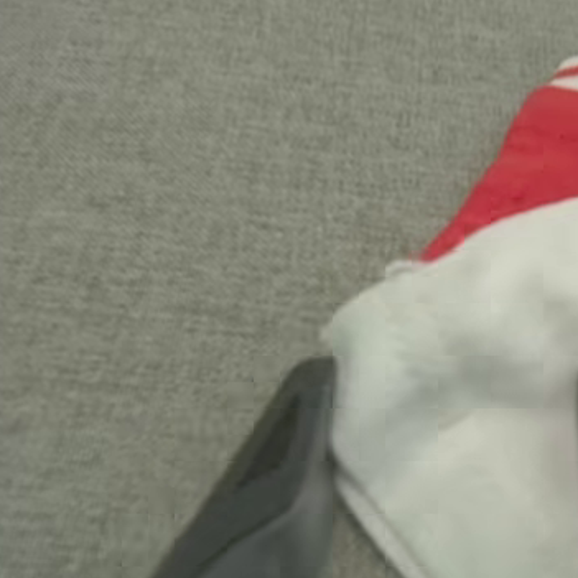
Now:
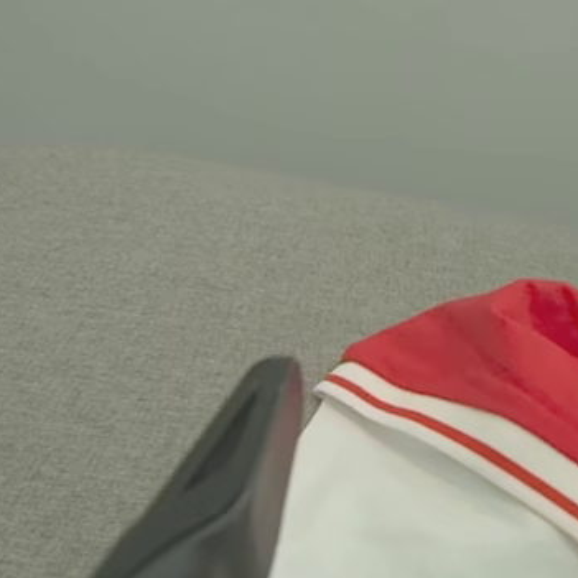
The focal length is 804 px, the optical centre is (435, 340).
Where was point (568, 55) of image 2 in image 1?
out of view
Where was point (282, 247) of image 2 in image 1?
out of view
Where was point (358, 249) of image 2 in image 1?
out of view
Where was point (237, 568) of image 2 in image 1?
on the gripper
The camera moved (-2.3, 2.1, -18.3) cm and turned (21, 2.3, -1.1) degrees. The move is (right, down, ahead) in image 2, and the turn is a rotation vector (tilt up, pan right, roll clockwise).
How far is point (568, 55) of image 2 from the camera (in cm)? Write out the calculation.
Match in image 1: out of view, so can't triangulate
Estimated depth ~ 69.5 cm
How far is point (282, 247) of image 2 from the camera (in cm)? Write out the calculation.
Match in image 1: out of view, so can't triangulate
Estimated depth ~ 36.7 cm
